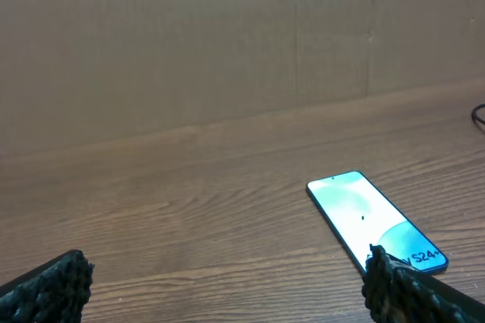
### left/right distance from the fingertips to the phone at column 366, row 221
Right: 0.144 meters.

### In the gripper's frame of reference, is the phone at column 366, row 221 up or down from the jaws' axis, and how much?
Down: 0.120 meters.

